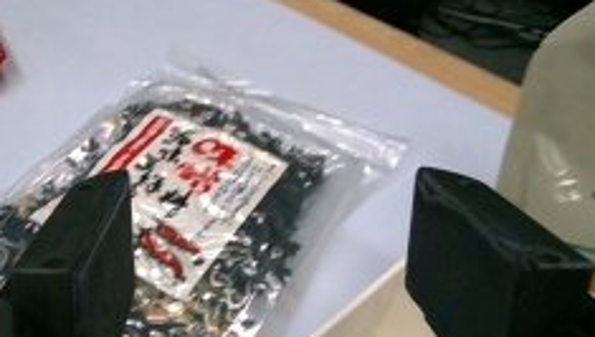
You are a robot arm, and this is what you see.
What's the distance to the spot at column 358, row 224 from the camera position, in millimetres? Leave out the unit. 337
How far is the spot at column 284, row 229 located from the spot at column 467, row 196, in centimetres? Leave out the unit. 21.9
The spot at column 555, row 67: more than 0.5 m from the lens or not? no
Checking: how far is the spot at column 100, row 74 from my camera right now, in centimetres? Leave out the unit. 42.1
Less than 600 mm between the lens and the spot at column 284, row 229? yes
